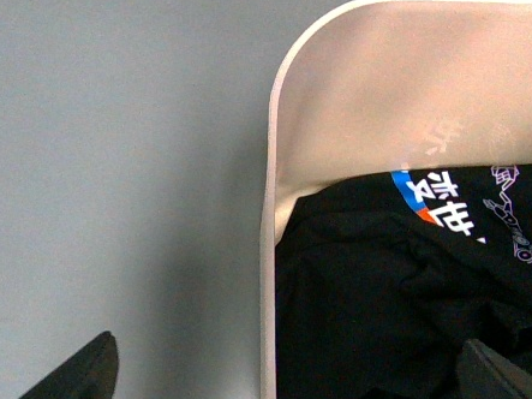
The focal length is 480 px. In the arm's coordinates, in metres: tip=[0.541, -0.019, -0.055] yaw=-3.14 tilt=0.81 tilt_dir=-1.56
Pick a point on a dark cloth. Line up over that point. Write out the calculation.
Dark cloth: pixel (513, 261)
Spot straight below the gripper: (247, 388)
Error right in the picture ≈ 0.182 m
Error up in the picture ≈ 0.086 m
Picture right, in the arm's axes = (cos(yaw), sin(yaw)) = (cos(-3.14), sin(-3.14)) = (-1.000, -0.002)
Picture up, in the arm's axes = (-sin(yaw), cos(yaw)) = (0.002, -1.000)
Move = error right × picture right + error up × picture up = 0.182 × (-1.000, -0.002) + 0.086 × (0.002, -1.000) = (-0.182, -0.086) m
Goal = tip + move = (0.541, -0.019) + (-0.182, -0.086) = (0.359, -0.105) m
Distance to move = √((-0.182)² + (-0.086)²) = 0.201 m
Lined up before the move (within 0.02 m)? 0.201 ≥ 0.02, so no
